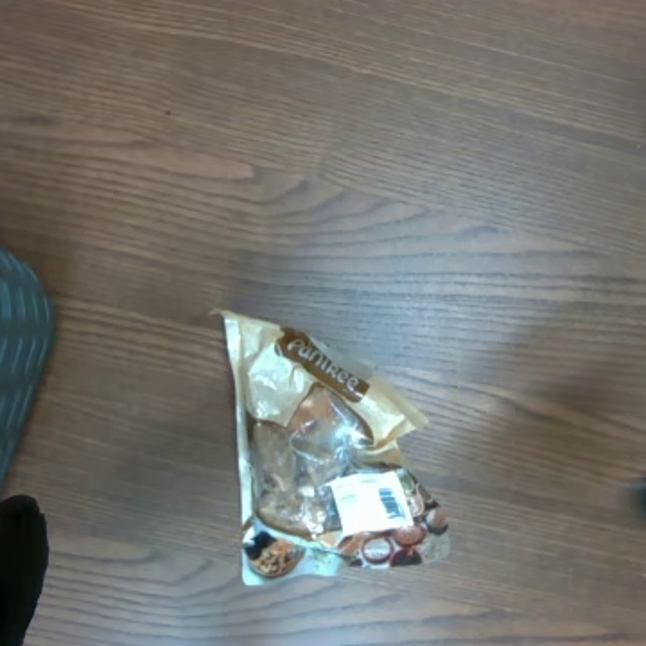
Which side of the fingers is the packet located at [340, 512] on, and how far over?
Left by 0.4 centimetres.
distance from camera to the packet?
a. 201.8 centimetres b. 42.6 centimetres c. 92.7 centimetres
b
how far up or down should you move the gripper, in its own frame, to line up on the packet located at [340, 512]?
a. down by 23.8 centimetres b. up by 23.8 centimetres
a
